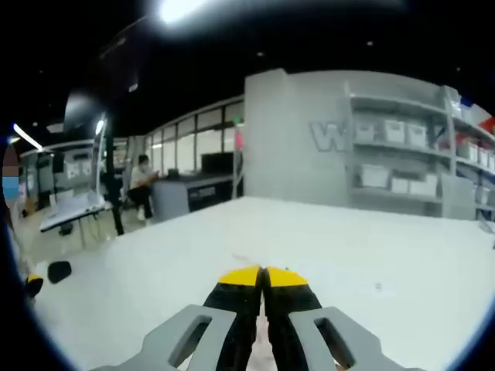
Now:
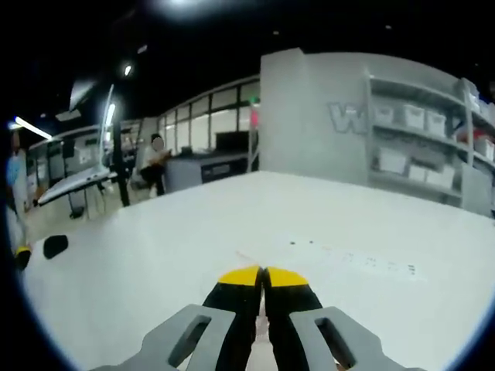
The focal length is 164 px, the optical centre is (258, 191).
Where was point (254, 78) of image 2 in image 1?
[239, 99]
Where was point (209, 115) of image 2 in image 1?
[194, 135]
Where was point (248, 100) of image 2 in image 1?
[233, 120]
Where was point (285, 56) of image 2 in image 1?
[269, 77]
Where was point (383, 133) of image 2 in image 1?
[364, 149]
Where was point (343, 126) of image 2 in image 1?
[325, 145]
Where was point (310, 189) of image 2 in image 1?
[291, 214]
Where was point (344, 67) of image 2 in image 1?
[326, 86]
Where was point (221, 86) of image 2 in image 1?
[206, 107]
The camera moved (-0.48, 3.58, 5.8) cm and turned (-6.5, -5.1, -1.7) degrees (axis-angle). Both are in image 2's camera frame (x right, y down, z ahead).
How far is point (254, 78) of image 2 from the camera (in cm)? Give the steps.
In image 1: (239, 99)
Lens distortion: too large to triangulate
Depth by eye: about 298.1 cm
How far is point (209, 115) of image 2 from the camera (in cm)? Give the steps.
In image 1: (194, 135)
Lens distortion: too large to triangulate
Depth by eye: about 385.9 cm
